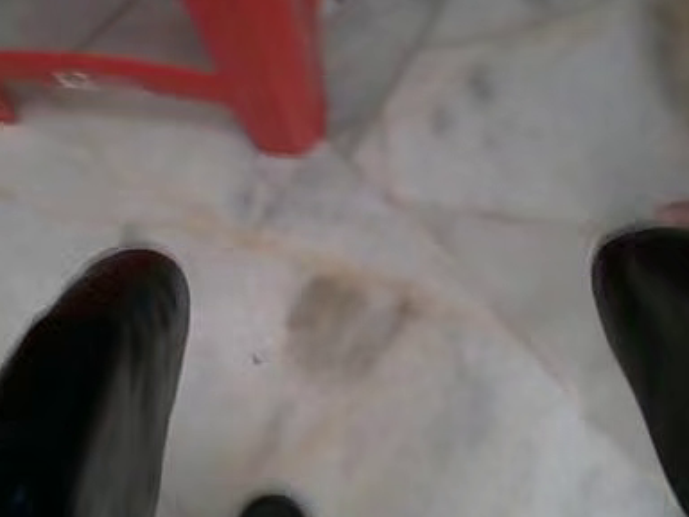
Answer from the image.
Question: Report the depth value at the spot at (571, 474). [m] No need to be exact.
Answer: ~0.64 meters

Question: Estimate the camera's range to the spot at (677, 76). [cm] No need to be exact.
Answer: ~70 centimeters

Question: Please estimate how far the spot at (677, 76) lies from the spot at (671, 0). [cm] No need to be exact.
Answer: ~8 centimeters

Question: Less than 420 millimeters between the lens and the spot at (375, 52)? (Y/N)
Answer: N

